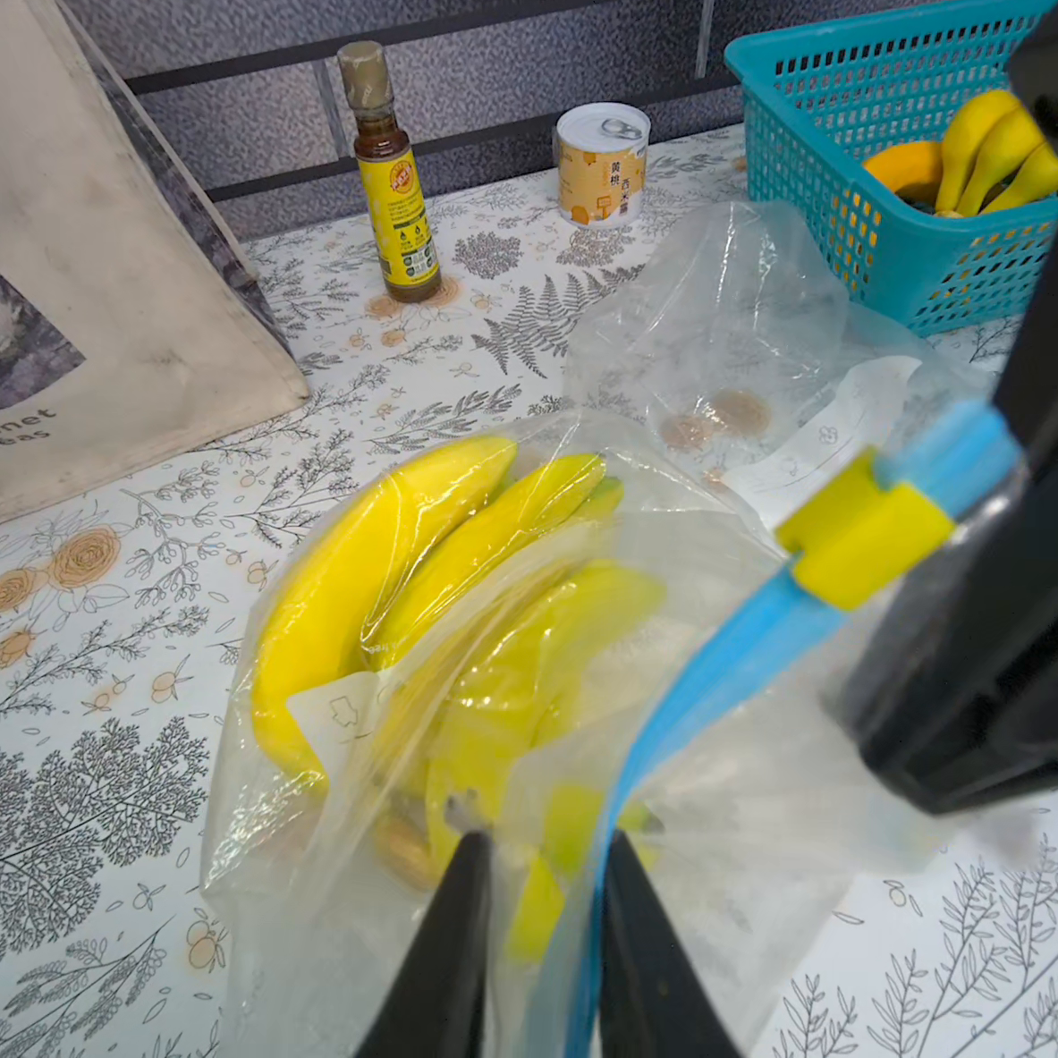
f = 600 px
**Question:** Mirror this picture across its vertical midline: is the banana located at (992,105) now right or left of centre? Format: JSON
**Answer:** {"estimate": "left"}

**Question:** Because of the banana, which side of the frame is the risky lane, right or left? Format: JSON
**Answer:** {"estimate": "right"}

